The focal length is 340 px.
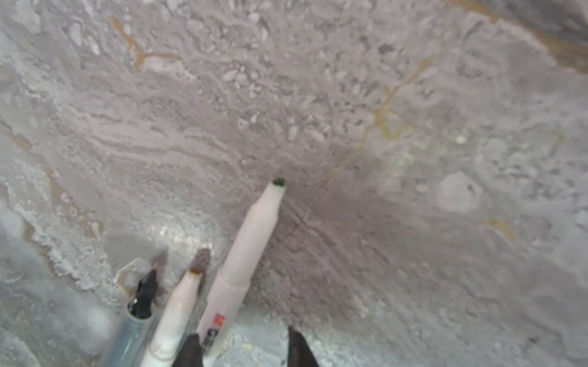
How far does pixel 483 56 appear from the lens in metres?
0.085

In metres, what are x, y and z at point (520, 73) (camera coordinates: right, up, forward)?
(0.051, 0.024, 0.086)

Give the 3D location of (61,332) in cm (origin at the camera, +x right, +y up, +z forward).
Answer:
(-8.4, -5.0, 11.3)

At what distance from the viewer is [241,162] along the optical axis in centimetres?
9.3

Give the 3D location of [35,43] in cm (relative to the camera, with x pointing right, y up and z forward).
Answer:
(-7.4, 3.7, 8.3)

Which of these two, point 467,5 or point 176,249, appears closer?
point 467,5

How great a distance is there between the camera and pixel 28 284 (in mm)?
107

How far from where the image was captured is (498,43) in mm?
84

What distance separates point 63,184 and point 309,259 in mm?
79

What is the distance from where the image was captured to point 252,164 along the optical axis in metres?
0.093

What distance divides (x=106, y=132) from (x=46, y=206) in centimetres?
3.3

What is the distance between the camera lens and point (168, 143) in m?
0.092

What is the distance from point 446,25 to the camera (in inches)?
3.27

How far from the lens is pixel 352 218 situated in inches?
3.84

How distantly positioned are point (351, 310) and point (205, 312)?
0.144 feet

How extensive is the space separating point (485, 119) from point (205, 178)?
0.073 meters

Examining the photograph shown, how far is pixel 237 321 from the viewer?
108 millimetres

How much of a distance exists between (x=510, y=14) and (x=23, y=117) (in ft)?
0.430

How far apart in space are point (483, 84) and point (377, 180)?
32 mm
